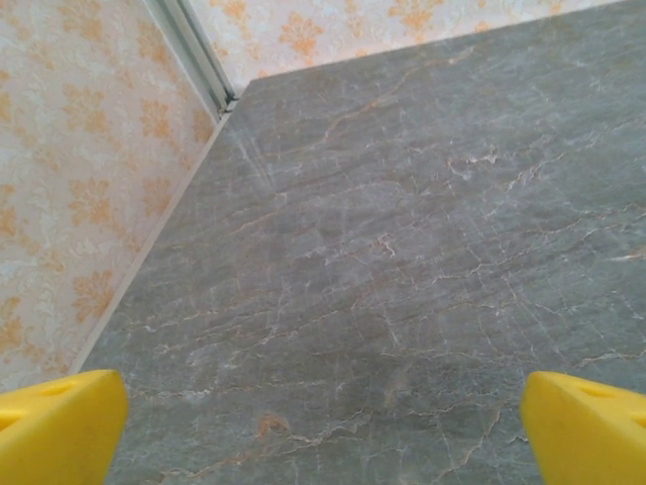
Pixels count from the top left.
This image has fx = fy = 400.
1. Estimate how far from the lens the spot at column 242, row 117 is. Give it in cm. Number only.
48.4
2. Estimate, in the real 3D scene, the distance from the spot at column 221, row 215 to the spot at column 138, row 222. Give it in cm. Number only.
14.2
3. I want the one farther from the camera, the spot at column 156, row 112 or the spot at column 76, row 94.
spot at column 156, row 112
4. The spot at column 100, row 438 vs the spot at column 221, row 215, which is nearer the lens?
spot at column 100, row 438
5. Checking: how far is the spot at column 236, row 143 from my camera right now? Give it in cm. Number only.
44.8
6. At what distance from the camera does the spot at column 138, row 222 appear? Give it in cm. Number only.
45.3
